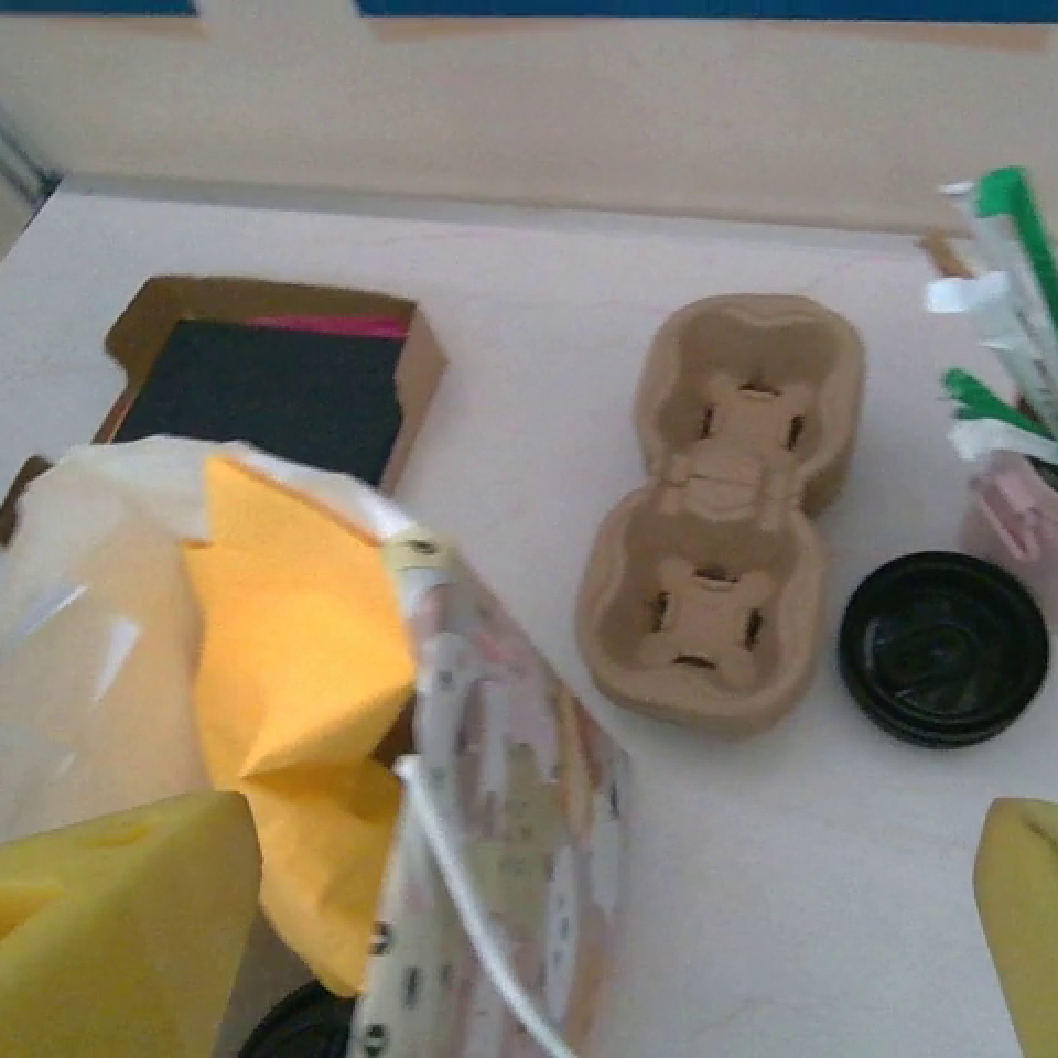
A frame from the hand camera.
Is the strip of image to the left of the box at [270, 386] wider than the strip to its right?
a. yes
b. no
b
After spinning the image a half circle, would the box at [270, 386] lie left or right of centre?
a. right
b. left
a
